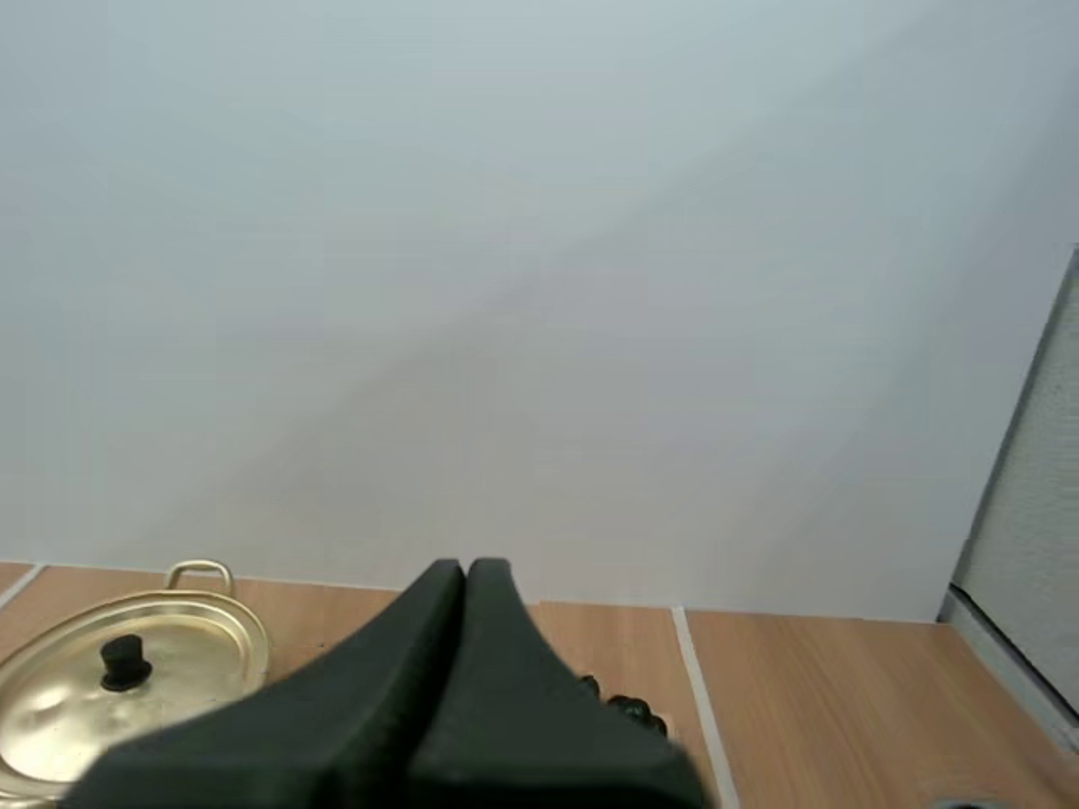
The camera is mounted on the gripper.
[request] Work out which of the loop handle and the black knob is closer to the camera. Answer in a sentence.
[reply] Between the loop handle and the black knob, the one that comes first in depth is the black knob.
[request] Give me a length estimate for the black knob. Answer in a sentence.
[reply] The estimated length of the black knob is 34 millimetres.
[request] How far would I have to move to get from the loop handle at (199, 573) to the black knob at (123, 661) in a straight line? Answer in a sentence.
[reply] The straight-line distance between the loop handle and the black knob is 232 millimetres.
